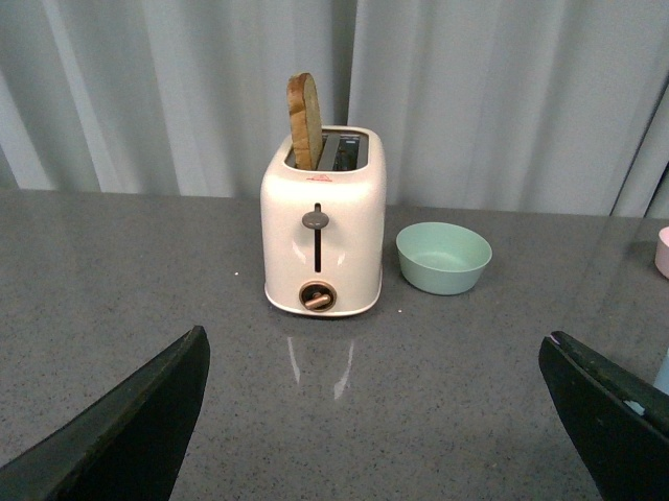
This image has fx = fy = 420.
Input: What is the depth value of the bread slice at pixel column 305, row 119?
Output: Its depth is about 421 mm.
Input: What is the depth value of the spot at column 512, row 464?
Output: Its depth is about 330 mm.
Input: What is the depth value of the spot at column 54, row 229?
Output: Its depth is about 648 mm.
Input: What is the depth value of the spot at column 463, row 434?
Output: Its depth is about 353 mm.
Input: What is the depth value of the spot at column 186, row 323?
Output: Its depth is about 464 mm.
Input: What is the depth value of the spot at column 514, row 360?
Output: Its depth is about 427 mm.
